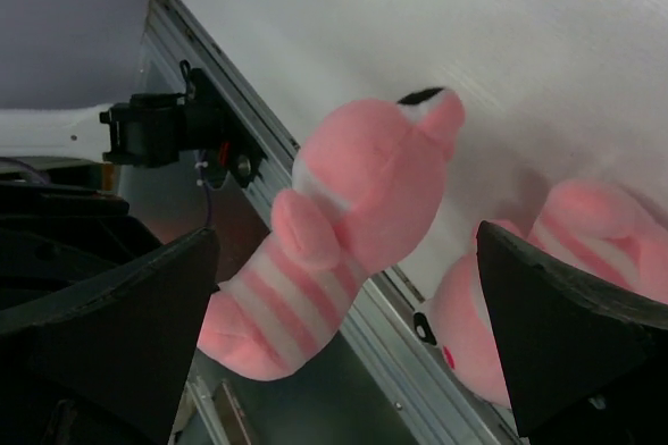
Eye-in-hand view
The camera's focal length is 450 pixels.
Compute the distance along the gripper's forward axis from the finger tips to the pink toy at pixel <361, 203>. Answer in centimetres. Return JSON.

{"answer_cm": 4.9}

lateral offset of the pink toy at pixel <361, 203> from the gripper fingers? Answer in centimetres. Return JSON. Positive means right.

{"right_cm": 0.5}

